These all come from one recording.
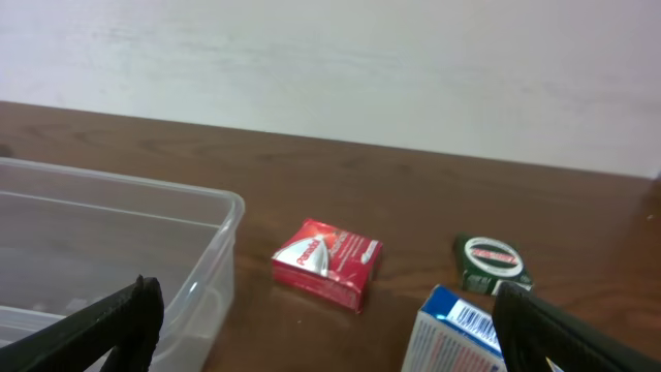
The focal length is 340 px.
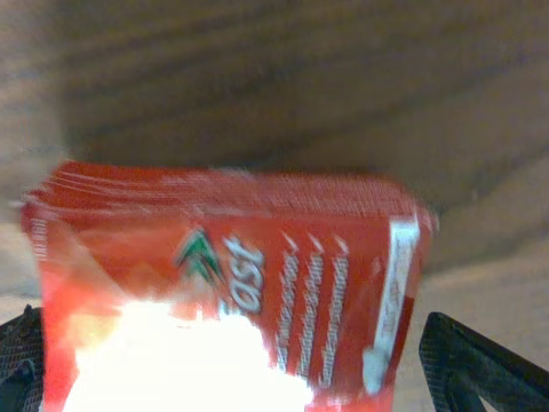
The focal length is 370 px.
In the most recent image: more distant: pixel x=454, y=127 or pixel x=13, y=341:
pixel x=454, y=127
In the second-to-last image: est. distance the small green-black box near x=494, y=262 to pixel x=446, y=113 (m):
0.309
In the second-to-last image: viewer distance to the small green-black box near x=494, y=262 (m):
0.325
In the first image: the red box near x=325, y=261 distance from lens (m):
0.298
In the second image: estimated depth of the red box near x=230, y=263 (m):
0.074
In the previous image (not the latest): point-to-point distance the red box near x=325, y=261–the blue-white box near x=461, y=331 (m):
0.137
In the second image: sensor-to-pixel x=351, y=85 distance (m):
0.098
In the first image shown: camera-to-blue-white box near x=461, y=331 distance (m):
0.184
